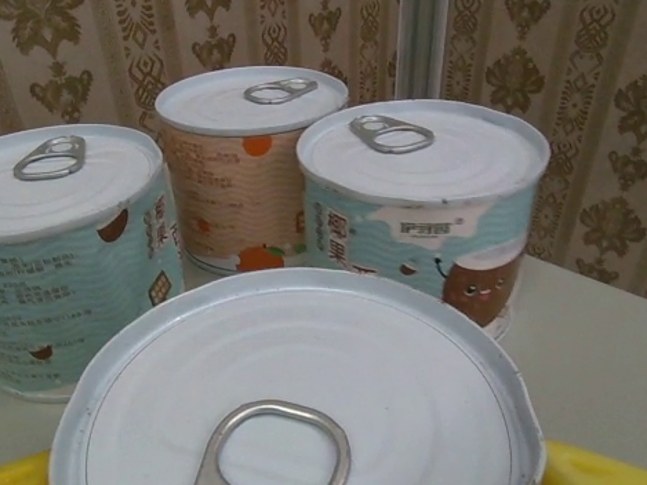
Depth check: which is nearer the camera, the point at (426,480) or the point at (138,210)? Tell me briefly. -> The point at (426,480).
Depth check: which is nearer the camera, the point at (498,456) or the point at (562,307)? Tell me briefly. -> The point at (498,456).
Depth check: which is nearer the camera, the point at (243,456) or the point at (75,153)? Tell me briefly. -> The point at (243,456).
